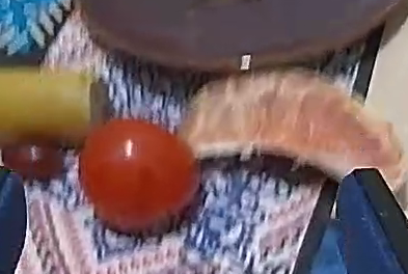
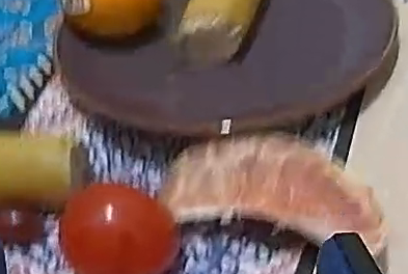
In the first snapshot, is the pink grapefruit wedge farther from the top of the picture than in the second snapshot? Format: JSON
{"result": "no"}
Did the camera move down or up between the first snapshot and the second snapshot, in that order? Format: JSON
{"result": "up"}
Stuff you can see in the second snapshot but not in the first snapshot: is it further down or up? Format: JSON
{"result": "up"}
